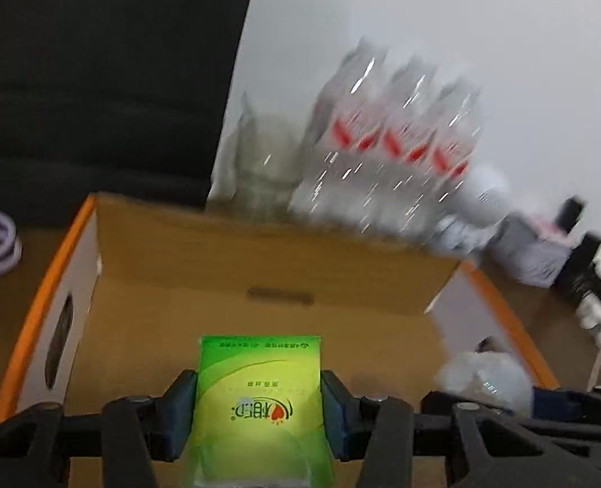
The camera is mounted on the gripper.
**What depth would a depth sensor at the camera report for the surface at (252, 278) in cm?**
The depth is 34.3 cm.

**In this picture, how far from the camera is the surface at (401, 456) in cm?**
I'd say 7.3 cm.

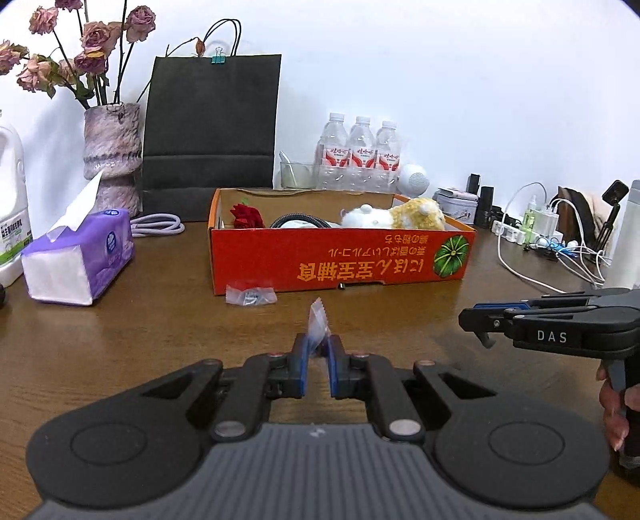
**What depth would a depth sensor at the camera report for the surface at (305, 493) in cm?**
The depth is 4.1 cm.

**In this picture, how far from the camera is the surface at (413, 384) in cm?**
I'd say 8.7 cm.

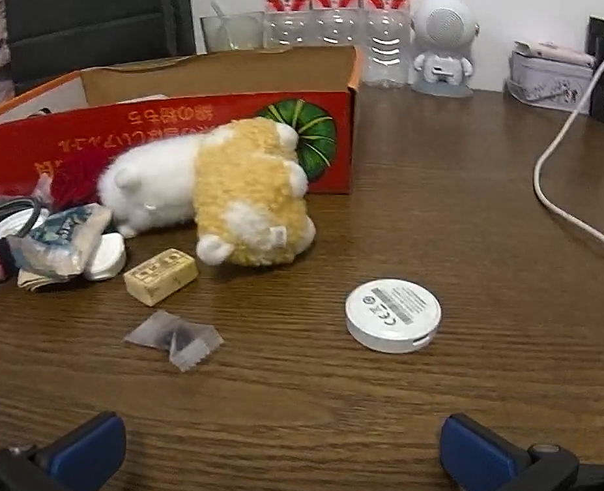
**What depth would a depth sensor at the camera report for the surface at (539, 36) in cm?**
The depth is 58.4 cm.

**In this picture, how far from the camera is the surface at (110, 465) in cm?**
I'd say 11.0 cm.

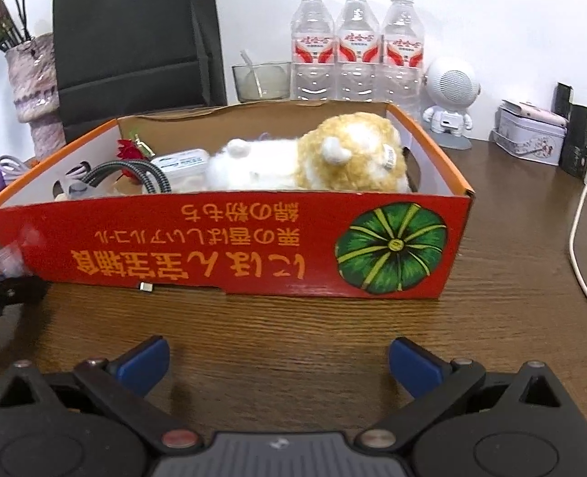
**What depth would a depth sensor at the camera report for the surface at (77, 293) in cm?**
The depth is 20.1 cm.

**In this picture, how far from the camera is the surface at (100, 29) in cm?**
I'd say 35.9 cm.

